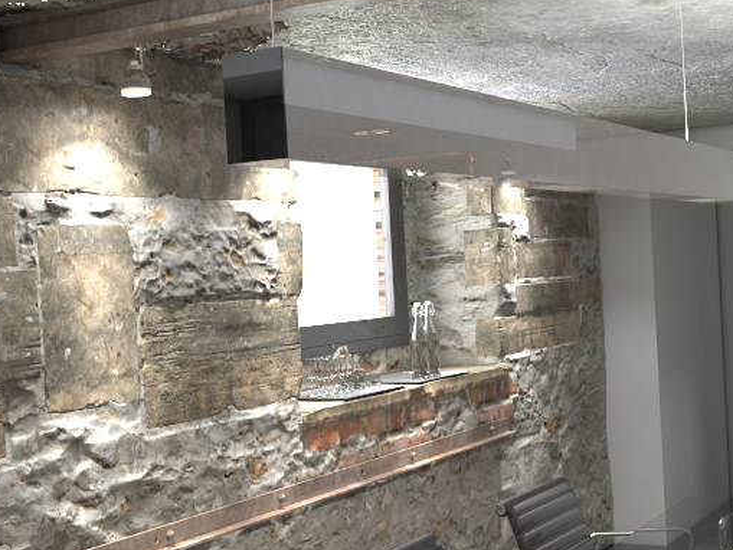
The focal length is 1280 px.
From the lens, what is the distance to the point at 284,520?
13.2ft

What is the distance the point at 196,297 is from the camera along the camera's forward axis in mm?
3664

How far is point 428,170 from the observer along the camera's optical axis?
5.10ft

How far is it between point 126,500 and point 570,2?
1.72 meters

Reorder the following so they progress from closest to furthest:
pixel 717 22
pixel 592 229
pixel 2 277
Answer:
pixel 2 277 < pixel 717 22 < pixel 592 229

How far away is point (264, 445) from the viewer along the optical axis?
12.9ft

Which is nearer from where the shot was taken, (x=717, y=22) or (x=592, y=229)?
(x=717, y=22)

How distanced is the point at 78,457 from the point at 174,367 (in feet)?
1.49

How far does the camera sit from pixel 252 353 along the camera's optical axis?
3903mm

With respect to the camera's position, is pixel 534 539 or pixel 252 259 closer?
pixel 534 539

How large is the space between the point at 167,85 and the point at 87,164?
17.0 inches

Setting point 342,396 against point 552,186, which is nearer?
point 552,186

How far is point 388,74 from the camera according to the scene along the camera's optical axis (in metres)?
1.47

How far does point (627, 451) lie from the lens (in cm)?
673

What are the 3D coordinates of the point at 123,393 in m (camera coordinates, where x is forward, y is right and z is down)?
(3.37, -0.65, 0.32)

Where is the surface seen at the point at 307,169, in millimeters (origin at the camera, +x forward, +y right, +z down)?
(1426, -66, -118)

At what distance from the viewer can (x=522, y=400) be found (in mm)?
5750

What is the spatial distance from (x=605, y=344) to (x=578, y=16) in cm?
361

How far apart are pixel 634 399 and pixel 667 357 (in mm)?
300

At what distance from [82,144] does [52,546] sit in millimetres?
1016

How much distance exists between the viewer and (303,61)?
1.31 meters

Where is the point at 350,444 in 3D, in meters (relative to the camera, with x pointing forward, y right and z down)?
(4.39, -0.06, 0.58)

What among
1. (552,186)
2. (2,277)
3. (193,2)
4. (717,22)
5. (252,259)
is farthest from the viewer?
(252,259)
